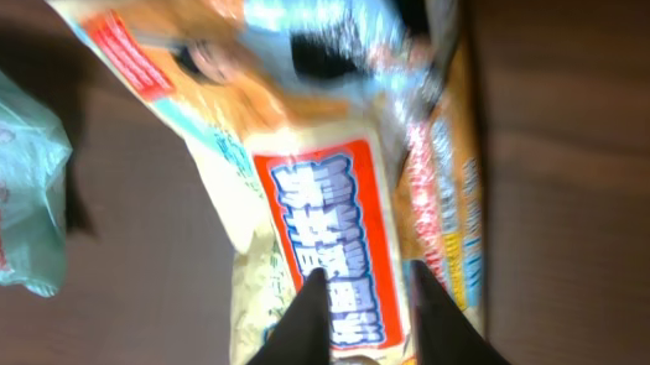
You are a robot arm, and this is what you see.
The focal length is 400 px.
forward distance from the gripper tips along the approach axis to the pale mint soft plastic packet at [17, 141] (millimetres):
84
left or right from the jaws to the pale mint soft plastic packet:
left
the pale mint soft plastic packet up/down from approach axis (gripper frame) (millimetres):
3 up
